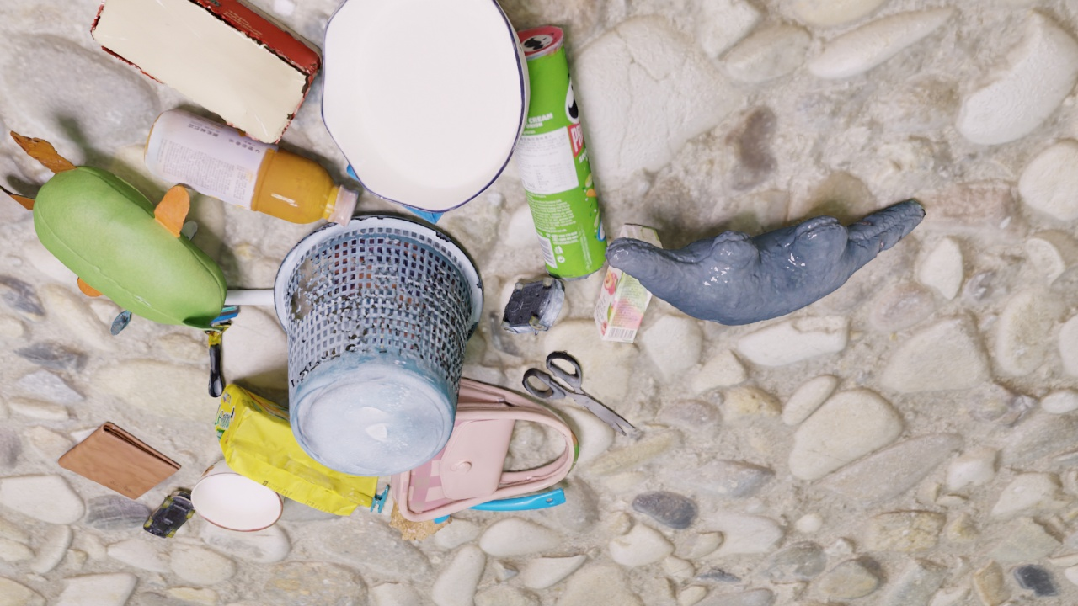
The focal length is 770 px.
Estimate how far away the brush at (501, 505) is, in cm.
104.9
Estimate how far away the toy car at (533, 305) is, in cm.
81.6
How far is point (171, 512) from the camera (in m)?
1.034
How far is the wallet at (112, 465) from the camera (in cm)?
100.6
